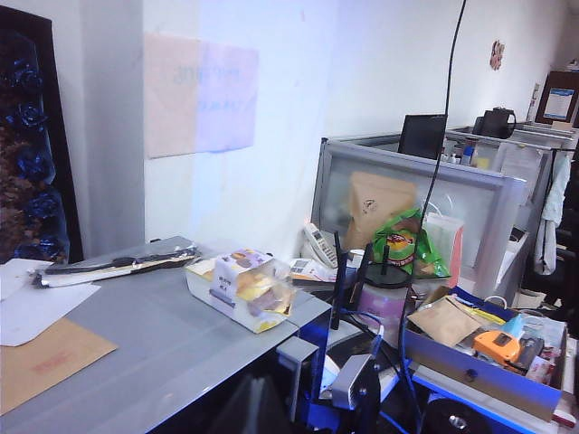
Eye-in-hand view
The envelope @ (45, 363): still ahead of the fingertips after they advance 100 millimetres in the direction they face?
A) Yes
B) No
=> A)
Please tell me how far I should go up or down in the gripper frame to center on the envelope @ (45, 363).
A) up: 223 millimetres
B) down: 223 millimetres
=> B)
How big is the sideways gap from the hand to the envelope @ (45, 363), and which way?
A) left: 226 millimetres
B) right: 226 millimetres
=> A)
